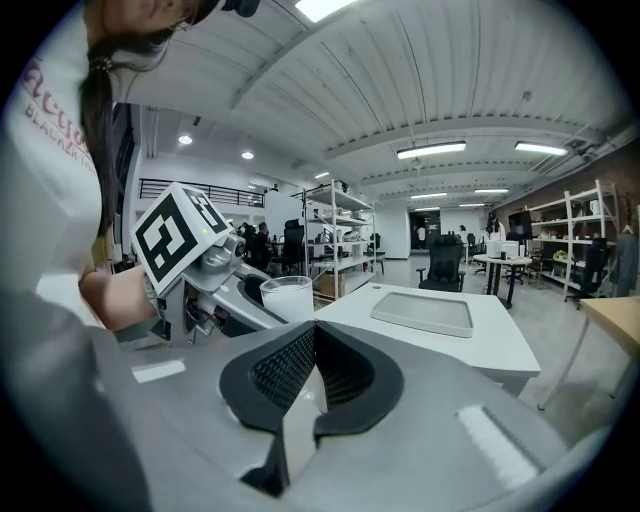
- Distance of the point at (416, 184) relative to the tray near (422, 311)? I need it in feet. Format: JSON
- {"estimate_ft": 15}
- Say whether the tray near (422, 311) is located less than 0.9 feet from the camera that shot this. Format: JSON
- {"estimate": false}
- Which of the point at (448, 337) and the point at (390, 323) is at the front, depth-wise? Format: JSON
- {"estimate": "point at (448, 337)"}
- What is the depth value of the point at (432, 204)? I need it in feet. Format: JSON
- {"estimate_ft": 15}
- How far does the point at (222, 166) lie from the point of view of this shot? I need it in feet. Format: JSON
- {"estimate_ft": 16}
